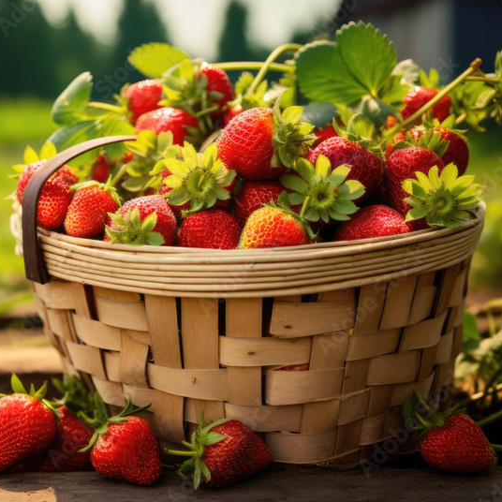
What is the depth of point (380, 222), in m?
0.909
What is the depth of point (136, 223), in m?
0.909
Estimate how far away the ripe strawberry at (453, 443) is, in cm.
92.3
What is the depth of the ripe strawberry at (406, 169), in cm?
92.5
